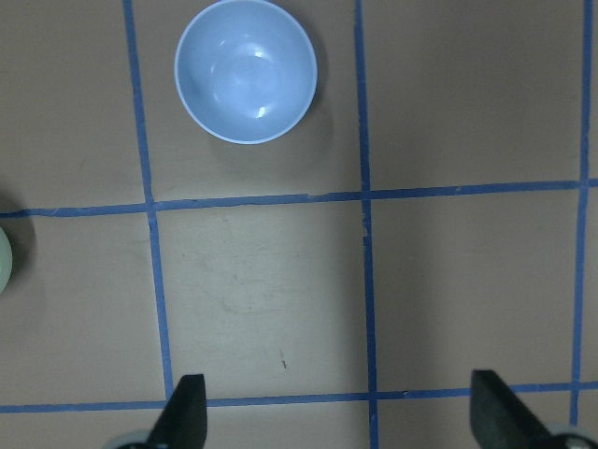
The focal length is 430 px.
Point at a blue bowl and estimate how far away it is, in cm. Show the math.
Location: (246, 67)
Edges: (175, 72), (316, 72)
Size in pixels = 316 - 175 = 141 px
True size ≈ 13.4 cm
Depth = focal length · true size / size in pixels = 430 · 13.4 / 141 = 40.9 cm
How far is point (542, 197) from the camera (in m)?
0.482
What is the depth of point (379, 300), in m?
0.501
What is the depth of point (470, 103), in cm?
46.8
